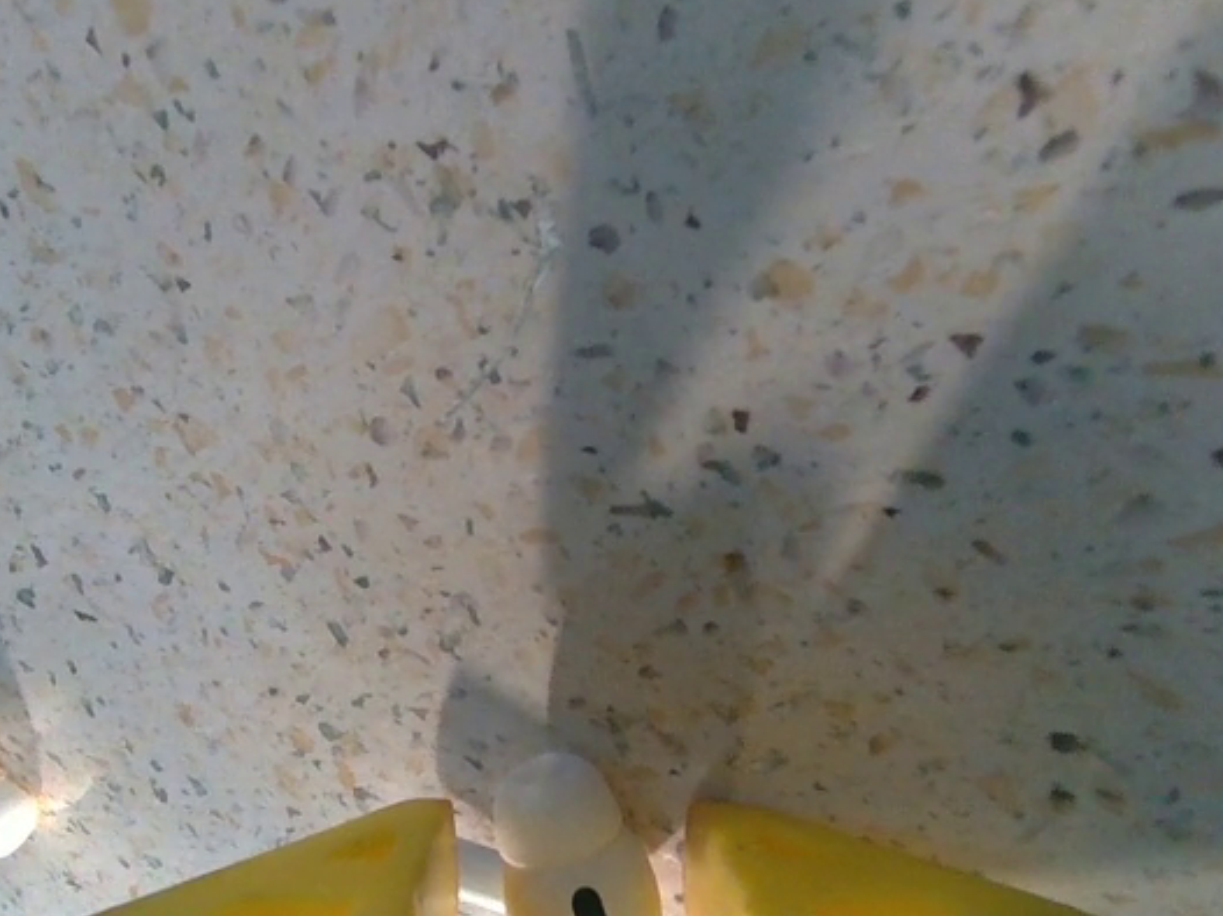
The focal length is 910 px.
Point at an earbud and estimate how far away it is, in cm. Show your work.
Location: (580, 875)
Edges: (506, 896), (642, 850)
Size in the image = √((642 - 506)² + (896 - 850)²) = 144 px
Actual size ≈ 1.4 cm
Distance = focal length × actual size / size in the image = 910 × 1.4 / 144 = 8.8 cm
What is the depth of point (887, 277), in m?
0.062
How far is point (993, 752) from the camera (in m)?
0.073
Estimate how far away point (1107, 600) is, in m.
0.064
